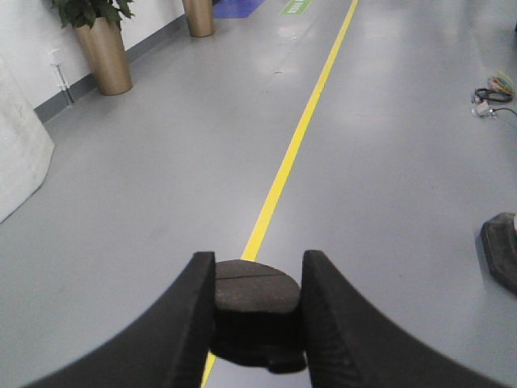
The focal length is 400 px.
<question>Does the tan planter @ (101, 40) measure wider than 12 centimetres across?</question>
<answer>Yes</answer>
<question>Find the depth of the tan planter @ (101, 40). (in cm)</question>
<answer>266.9 centimetres</answer>
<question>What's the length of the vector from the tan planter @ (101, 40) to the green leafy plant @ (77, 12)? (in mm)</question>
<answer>219 millimetres</answer>
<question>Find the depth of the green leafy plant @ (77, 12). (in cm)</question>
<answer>250.3 centimetres</answer>
